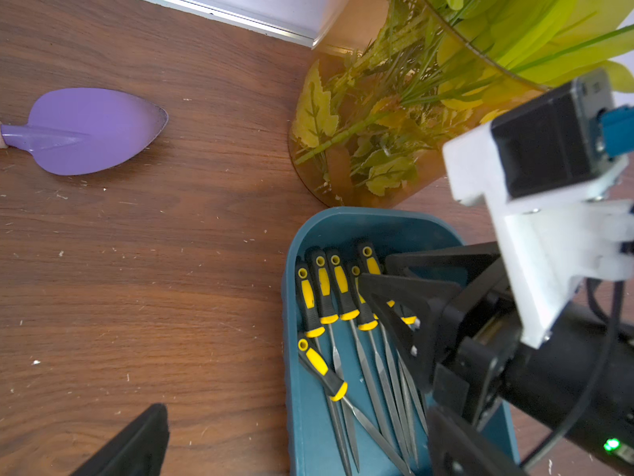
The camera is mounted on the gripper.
the spot at (513,35) or the spot at (554,430) in front	spot at (554,430)
